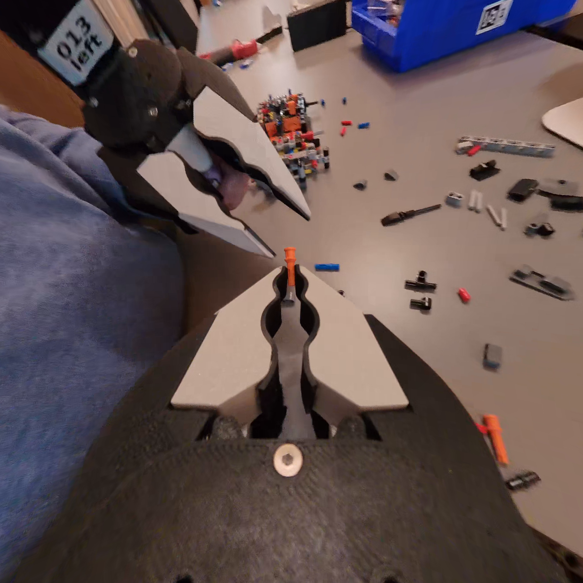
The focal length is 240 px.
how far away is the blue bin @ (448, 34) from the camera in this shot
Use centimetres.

36.8

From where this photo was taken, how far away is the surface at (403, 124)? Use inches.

13.1

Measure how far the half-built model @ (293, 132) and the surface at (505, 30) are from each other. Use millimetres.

379

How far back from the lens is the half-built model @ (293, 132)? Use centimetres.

34.1

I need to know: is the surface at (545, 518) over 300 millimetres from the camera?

no

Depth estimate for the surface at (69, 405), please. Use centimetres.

14.2

